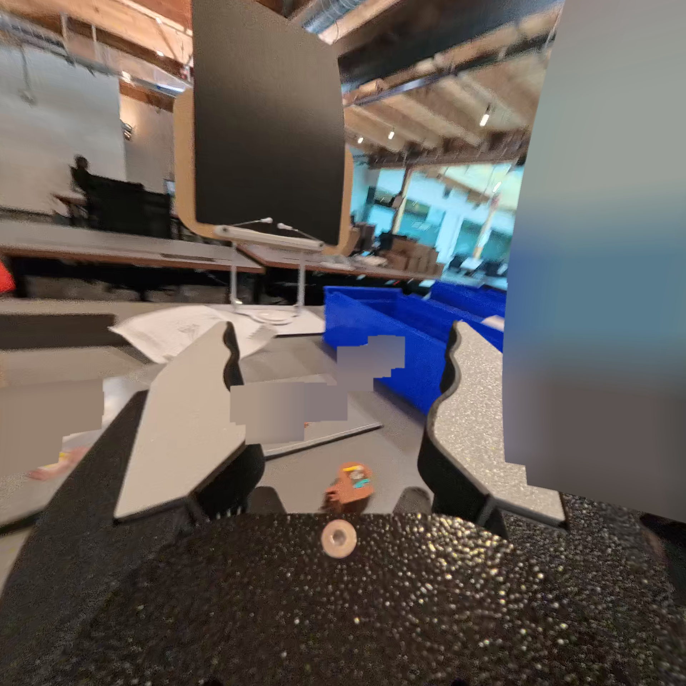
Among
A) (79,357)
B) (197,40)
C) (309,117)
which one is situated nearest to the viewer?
(79,357)

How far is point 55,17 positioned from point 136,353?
7436mm

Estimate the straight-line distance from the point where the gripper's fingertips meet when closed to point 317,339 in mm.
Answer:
412

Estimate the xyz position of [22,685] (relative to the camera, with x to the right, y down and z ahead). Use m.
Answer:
(-0.042, 0.045, 0.038)

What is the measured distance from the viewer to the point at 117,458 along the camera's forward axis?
2.58 inches

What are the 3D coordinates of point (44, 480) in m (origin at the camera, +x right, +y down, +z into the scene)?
(-0.200, 0.092, 0.193)

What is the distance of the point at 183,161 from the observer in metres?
0.482

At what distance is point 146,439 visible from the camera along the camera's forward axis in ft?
0.230

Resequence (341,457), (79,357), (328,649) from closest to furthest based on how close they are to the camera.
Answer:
(328,649) → (341,457) → (79,357)

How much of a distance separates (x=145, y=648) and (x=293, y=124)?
0.707 meters

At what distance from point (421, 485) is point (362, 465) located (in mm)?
64

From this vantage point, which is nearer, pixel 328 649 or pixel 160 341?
pixel 328 649

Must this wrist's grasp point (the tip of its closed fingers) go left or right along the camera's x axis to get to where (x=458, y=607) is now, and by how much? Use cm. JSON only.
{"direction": "right", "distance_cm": 1.8}

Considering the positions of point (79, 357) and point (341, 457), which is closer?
point (341, 457)

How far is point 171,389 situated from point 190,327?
0.405 metres

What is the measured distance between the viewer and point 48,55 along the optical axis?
15.530 ft

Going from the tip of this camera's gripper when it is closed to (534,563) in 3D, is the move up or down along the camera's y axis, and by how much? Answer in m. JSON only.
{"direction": "down", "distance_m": 0.049}

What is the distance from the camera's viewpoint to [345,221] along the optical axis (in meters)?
0.643

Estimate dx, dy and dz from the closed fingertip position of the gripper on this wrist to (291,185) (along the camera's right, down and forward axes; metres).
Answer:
(-0.102, -0.302, 0.429)

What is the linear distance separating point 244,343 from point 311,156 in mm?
414

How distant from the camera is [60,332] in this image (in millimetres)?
390

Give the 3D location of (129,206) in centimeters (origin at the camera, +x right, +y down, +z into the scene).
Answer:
(-160.4, -102.5, 215.9)

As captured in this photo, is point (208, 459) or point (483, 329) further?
point (483, 329)

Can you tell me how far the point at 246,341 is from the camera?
447 mm

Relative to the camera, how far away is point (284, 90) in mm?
555

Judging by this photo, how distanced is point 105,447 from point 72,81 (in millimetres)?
8139

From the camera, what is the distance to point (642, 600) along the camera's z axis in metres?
0.046
